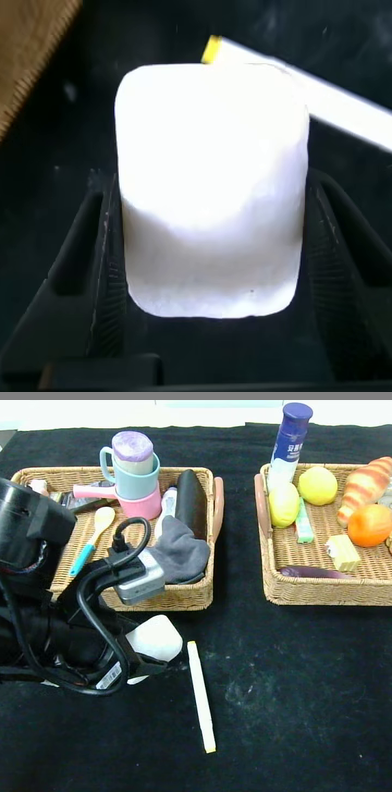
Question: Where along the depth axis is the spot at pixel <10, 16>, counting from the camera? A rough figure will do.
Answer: roughly 12 cm

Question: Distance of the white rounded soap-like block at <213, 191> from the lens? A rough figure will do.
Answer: roughly 10 cm

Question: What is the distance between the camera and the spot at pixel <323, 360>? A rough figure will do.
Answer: roughly 20 cm

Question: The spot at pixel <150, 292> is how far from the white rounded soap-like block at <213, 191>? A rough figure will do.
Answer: roughly 4 cm

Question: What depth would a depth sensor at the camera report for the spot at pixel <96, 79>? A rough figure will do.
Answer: roughly 17 cm

